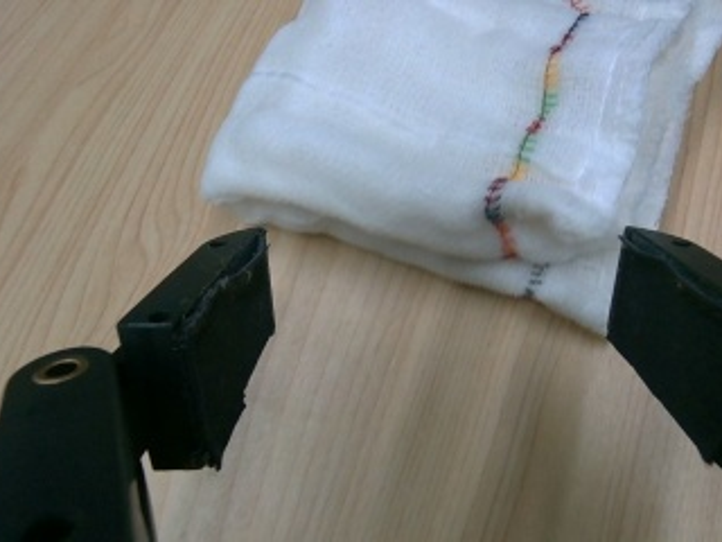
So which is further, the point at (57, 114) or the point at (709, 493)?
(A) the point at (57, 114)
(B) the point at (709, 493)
(A)
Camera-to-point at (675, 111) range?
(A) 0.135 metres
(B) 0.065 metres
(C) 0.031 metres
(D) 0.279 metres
(A)
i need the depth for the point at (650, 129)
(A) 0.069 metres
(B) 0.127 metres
(B)
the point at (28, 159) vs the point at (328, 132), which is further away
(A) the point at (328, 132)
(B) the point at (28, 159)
(B)
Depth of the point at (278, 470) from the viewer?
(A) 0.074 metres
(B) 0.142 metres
(B)
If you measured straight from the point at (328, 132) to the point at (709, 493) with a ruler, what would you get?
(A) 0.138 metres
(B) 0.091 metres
(A)
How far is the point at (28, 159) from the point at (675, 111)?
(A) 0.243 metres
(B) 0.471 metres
(A)
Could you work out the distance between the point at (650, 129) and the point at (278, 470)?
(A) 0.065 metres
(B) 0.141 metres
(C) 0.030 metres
(B)
